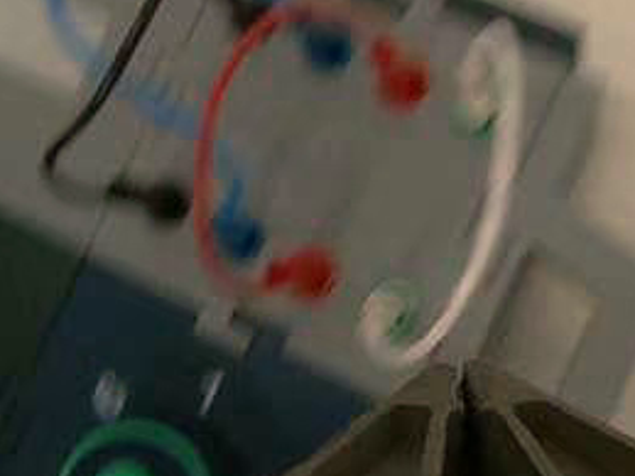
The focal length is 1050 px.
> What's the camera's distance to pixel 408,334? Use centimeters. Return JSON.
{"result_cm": 27.4}
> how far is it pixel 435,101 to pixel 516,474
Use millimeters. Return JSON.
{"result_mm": 183}
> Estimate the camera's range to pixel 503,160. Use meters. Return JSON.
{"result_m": 0.268}
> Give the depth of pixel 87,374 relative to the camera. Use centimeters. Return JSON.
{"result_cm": 29.4}
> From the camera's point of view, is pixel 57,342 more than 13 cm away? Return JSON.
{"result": true}
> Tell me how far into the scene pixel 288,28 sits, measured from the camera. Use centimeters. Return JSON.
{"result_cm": 28.9}
